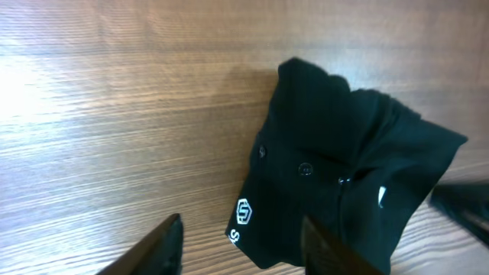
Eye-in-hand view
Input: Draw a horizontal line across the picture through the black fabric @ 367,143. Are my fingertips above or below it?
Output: below
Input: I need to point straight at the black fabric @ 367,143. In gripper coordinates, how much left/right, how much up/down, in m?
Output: 0.105 to the right, then 0.024 down
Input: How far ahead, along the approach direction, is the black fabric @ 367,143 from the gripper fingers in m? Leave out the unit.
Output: 0.115
